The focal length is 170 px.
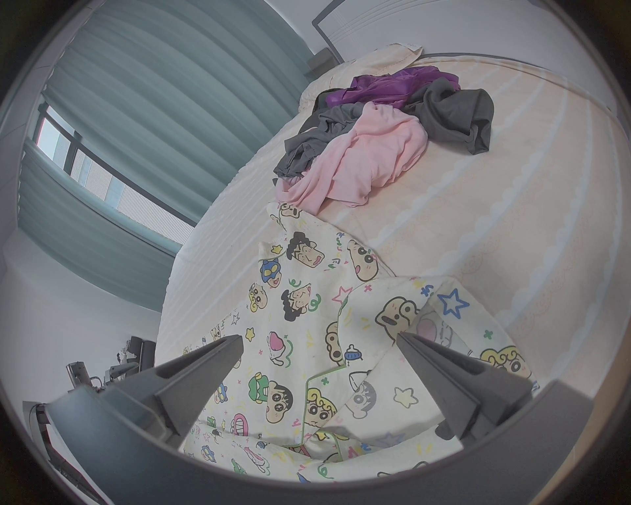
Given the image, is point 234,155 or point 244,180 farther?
point 234,155

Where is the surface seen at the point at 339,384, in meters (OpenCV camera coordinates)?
(0.025, 0.138, 0.149)

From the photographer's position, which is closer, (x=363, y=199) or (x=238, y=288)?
(x=363, y=199)

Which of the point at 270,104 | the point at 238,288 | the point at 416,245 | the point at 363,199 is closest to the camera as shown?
the point at 416,245

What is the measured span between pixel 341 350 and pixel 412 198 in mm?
209

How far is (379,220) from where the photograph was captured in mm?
218

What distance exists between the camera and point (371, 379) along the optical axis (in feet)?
0.46

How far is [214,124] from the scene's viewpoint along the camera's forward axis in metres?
1.01

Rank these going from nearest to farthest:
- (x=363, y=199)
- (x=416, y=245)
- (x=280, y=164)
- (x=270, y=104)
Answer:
(x=416, y=245) < (x=363, y=199) < (x=280, y=164) < (x=270, y=104)

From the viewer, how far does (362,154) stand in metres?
0.22

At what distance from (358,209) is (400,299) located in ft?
0.50

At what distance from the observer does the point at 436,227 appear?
0.17m

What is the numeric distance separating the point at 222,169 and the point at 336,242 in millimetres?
1484

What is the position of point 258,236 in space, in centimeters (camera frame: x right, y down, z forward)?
(-13.6, -3.7, 39.4)

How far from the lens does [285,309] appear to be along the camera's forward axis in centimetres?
23.6

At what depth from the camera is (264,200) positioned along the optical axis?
474mm

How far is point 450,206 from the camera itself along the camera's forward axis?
6.50 inches

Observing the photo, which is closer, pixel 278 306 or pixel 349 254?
pixel 349 254

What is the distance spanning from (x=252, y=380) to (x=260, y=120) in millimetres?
1602

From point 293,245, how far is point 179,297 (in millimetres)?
754

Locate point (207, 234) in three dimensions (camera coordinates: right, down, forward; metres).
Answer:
(-0.530, -0.085, 0.747)

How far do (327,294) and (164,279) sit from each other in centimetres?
229.8

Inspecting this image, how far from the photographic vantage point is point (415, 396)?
0.11m
